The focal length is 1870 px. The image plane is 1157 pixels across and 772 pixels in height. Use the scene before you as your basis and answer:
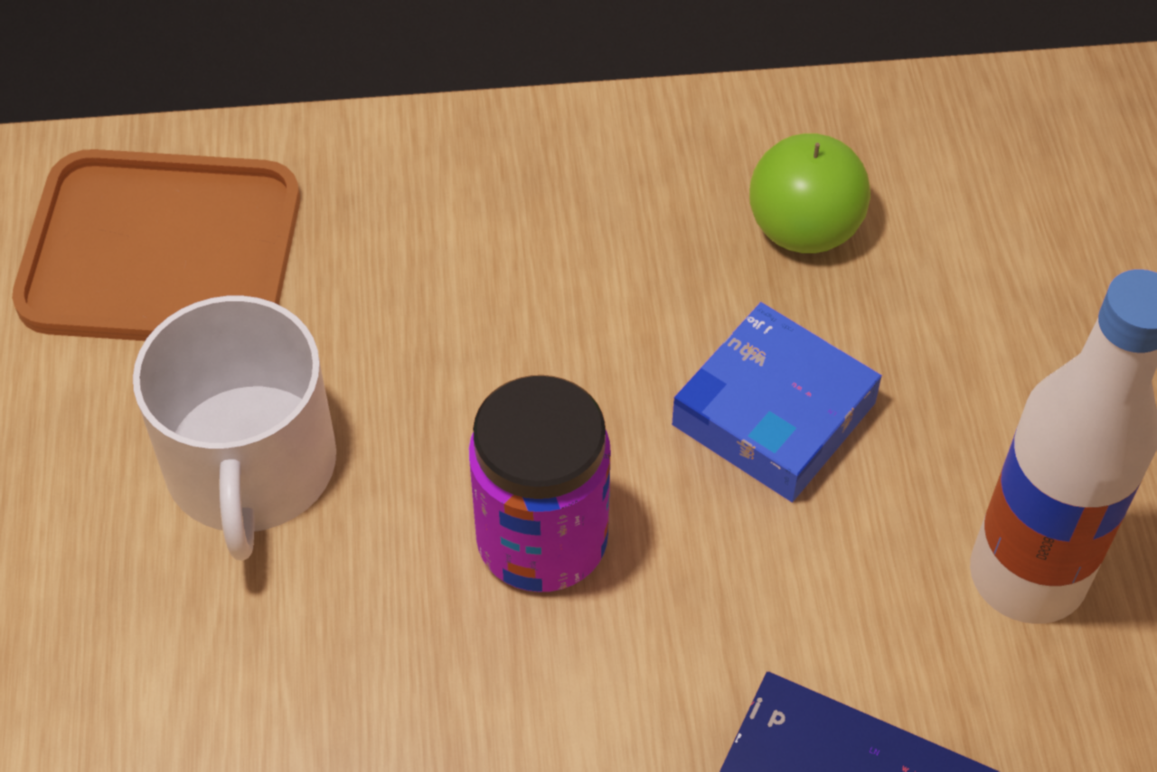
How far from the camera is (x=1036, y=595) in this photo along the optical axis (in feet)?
2.98

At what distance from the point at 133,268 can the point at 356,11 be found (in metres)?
1.39

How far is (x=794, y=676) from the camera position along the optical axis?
3.009 ft

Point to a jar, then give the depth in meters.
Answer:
[540,483], 0.856 meters

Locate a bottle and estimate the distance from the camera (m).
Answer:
(1074, 464), 0.817 m

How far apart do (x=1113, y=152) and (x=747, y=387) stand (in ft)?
0.97

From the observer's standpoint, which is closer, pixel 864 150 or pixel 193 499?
pixel 193 499

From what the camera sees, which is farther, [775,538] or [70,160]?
[70,160]

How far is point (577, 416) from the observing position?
0.88m

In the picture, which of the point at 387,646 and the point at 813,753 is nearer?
the point at 813,753

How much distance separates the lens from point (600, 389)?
1.01m

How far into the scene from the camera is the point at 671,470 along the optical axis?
0.98m

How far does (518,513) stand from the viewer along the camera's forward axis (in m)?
0.87

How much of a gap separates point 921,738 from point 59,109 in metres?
1.69

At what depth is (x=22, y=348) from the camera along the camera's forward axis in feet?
3.36

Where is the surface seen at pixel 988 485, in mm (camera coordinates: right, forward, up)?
(214, 978, -52)

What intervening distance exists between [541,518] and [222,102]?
5.017ft

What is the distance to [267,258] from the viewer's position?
1056 millimetres

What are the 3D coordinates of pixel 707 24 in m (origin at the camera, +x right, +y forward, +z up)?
(0.163, 2.365, 0.456)
